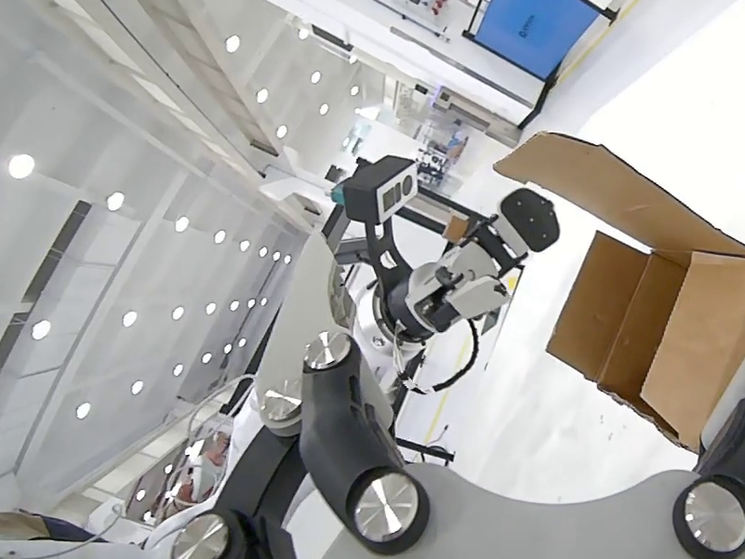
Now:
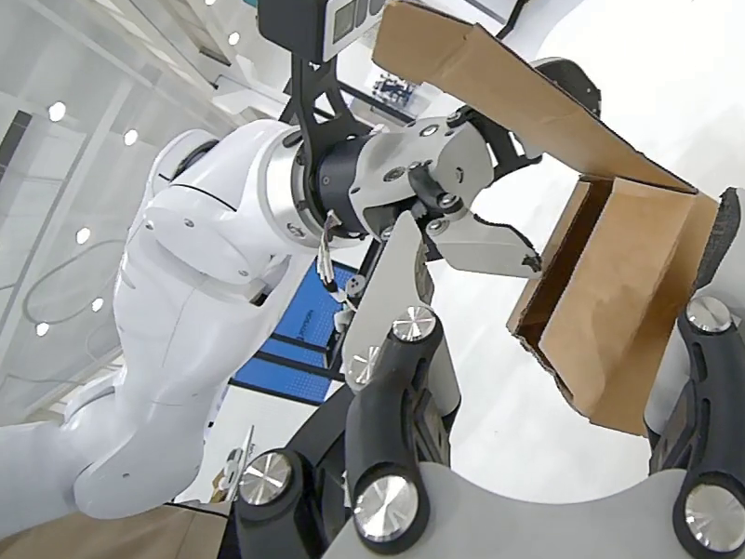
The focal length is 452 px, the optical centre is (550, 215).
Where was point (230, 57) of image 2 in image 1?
[278, 148]
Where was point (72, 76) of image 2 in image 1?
[131, 169]
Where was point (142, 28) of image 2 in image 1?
[199, 124]
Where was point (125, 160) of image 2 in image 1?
[174, 245]
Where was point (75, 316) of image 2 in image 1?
[115, 399]
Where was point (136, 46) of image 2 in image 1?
[192, 140]
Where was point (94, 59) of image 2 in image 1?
[153, 153]
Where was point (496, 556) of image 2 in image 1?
on the gripper
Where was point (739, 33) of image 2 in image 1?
out of view
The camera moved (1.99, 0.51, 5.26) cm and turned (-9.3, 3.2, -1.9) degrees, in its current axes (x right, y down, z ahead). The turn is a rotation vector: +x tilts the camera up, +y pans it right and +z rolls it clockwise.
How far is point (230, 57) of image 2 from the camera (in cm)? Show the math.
In image 1: (278, 148)
Lens distortion: small
With the camera's turn undone = (278, 148) rotated by (9.3, -3.2, 1.9) degrees = (234, 56)
Shift in x = 234 − 230 = 4 px, too small to triangulate
Estimated depth ≈ 503.1 cm
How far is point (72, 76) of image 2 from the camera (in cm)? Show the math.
In image 1: (131, 169)
Lens distortion: too large to triangulate
Estimated depth ≈ 387.9 cm
